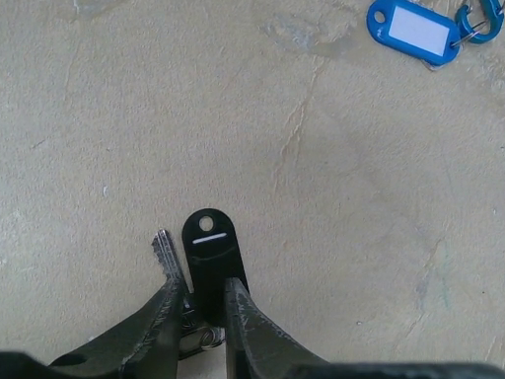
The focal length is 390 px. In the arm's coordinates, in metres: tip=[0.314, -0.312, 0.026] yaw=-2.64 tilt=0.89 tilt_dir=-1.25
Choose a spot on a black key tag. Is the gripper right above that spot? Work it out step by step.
Black key tag: at (209, 249)
Spot straight below the gripper: (202, 286)
Error right in the picture: about 0.003 m
Error up in the picture: about 0.014 m
Picture right, in the arm's axes = (cos(yaw), sin(yaw)) = (cos(-2.64), sin(-2.64)) = (-0.877, -0.481)
Picture up, in the arm's axes = (-sin(yaw), cos(yaw)) = (0.481, -0.877)
Move = error right * picture right + error up * picture up = 0.003 * (-0.877, -0.481) + 0.014 * (0.481, -0.877) = (0.004, -0.014) m
Target = tip + move = (0.314, -0.312) + (0.004, -0.014) = (0.318, -0.326) m
Length of the move = sqrt(0.004^2 + (-0.014)^2) = 0.015 m
Lined up (within 0.02 m)? 0.015 < 0.02, so yes
